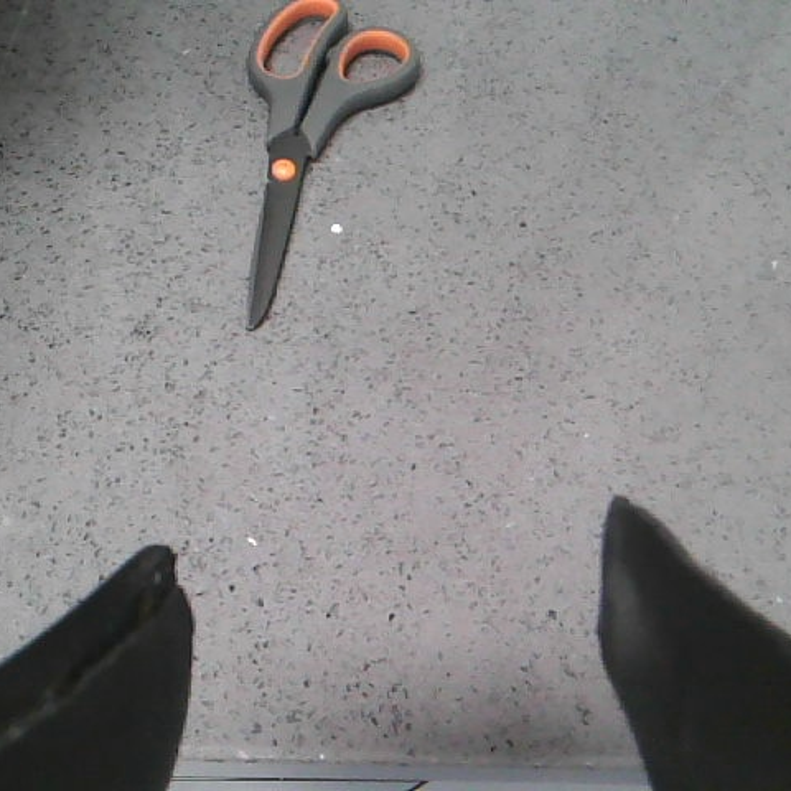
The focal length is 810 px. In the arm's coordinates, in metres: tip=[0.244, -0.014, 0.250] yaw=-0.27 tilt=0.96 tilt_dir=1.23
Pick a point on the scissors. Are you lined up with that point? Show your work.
Scissors: at (310, 99)
Going straight down, the gripper lands at: (353, 767)
Offset right in the image ≈ -0.023 m
Offset up in the image ≈ 0.276 m
Image right, in the arm's axes = (cos(yaw), sin(yaw)) = (cos(-0.27), sin(-0.27)) = (0.964, -0.267)
Image up, in the arm's axes = (-sin(yaw), cos(yaw)) = (0.267, 0.964)
Move = offset right * image right + offset up * image up = -0.023 * (0.964, -0.267) + 0.276 * (0.267, 0.964) = (0.052, 0.272) m
Target = tip + move = (0.244, -0.014) + (0.052, 0.272) = (0.296, 0.258) m
Distance to move = sqrt(0.052^2 + 0.272^2) = 0.277 m
Lined up (within 0.02 m)? 0.277 >= 0.02, so no
